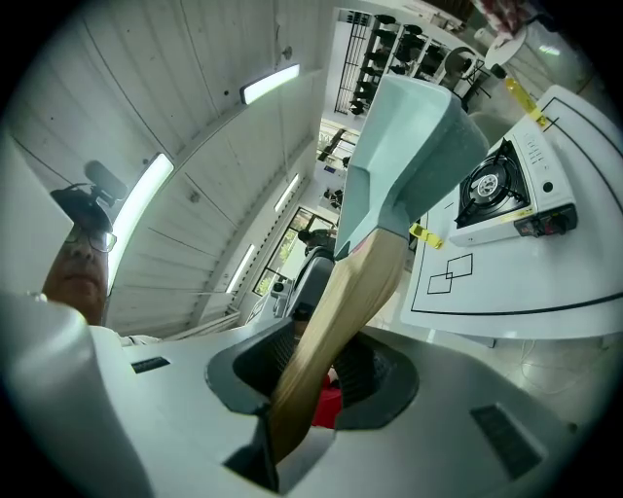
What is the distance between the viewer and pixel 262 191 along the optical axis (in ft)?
9.938

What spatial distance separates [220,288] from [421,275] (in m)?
3.603

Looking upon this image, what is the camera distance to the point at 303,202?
4895 mm

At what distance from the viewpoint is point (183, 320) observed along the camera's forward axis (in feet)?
6.925

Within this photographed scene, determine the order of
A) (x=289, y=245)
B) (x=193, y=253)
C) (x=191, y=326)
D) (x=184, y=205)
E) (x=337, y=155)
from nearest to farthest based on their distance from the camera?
1. (x=184, y=205)
2. (x=193, y=253)
3. (x=191, y=326)
4. (x=289, y=245)
5. (x=337, y=155)

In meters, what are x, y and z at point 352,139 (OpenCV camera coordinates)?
(1.811, -4.958, 5.673)

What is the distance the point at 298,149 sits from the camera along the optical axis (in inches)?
135.01

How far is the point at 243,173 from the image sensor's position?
7.213 feet

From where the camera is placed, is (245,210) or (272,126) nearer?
(272,126)

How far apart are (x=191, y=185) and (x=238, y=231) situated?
1492 mm

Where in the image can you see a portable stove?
[506,195]

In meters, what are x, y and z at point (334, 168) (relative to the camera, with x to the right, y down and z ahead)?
(0.843, -3.135, 5.312)

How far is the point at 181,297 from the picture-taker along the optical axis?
1.930 m

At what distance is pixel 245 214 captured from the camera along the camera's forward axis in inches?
113.22

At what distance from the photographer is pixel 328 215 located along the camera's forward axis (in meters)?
4.907

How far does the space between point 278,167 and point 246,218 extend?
1.407 meters

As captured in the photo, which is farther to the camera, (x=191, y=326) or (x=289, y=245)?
(x=289, y=245)

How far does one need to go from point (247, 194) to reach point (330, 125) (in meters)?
5.862
